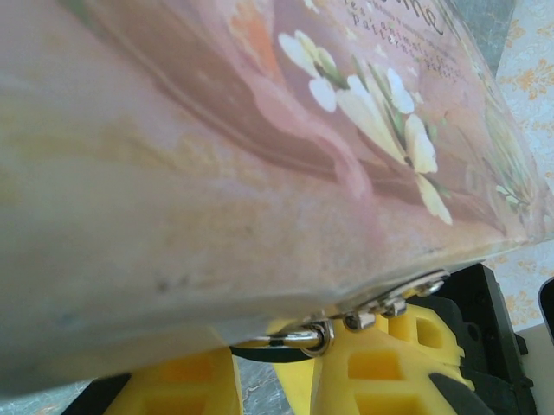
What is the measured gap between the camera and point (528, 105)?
1.738 ft

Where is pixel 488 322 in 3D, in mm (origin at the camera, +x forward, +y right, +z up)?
(137, 88, -46)

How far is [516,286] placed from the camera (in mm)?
539

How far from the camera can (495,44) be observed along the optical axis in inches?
18.21

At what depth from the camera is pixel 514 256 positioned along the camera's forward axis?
0.54m

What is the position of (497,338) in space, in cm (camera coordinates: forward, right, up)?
(13.3, 8.8, -5.1)

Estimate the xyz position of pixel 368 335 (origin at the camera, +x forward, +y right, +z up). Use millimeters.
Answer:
(78, 22, -29)

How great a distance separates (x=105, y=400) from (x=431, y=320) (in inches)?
4.39

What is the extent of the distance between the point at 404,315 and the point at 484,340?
41 millimetres

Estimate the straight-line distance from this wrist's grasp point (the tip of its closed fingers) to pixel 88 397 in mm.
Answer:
49

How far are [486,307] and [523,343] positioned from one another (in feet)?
0.07

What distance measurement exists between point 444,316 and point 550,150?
0.54 m

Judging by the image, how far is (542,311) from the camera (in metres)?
0.12

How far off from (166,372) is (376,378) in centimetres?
4.3

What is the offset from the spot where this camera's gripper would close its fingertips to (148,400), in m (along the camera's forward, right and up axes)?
(-0.036, -0.023, 0.002)

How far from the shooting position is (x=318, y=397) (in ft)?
0.20

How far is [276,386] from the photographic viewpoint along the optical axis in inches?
12.66

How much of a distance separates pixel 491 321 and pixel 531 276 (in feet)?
1.65

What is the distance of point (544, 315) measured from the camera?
4.66 inches

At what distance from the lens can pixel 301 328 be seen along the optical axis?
72 mm
